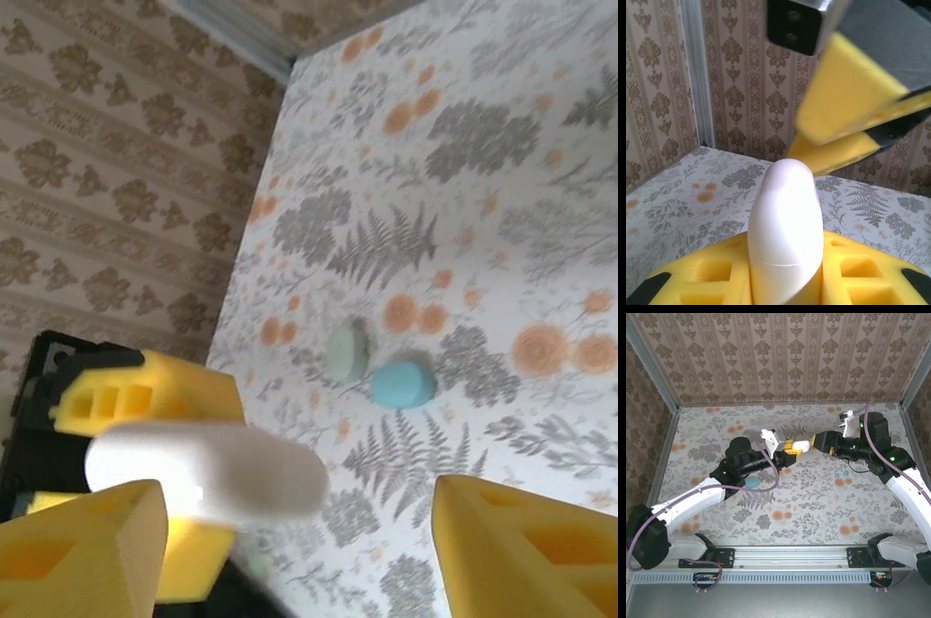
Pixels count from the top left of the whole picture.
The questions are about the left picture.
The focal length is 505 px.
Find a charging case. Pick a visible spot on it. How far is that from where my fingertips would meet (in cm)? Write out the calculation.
Where the fingertips would meet: pixel (299, 500), depth ≈ 9.3 cm
Charging case: pixel (402, 384), depth ≈ 44.6 cm
Forward = object depth - fingertip depth = 44.6 - 9.3 = 35.3 cm
Right of the fingertips ≈ 9.5 cm
Down from the fingertips ≈ 3.2 cm
Distance = sqrt(forward^2 + right^2 + down^2) = sqrt(35.3^2 + 9.5^2 + 3.2^2) = 36.7 cm
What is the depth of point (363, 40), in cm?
67.7
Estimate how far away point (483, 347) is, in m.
0.42
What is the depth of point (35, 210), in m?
0.69
